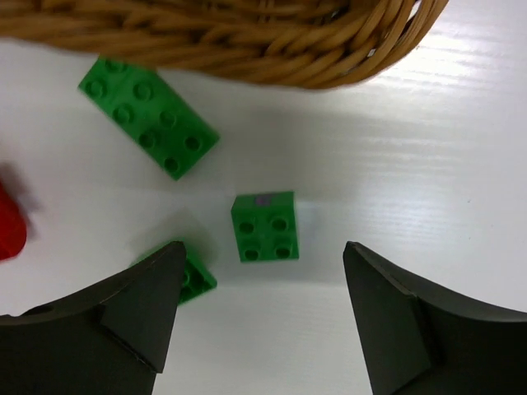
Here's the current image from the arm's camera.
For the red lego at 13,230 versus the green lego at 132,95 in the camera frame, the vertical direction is down.
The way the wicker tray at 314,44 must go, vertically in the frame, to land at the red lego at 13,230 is down.
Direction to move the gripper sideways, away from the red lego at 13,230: right.
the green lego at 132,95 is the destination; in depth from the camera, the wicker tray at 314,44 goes farther
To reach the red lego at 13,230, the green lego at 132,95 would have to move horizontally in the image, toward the left.
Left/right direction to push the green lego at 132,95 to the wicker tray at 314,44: right.
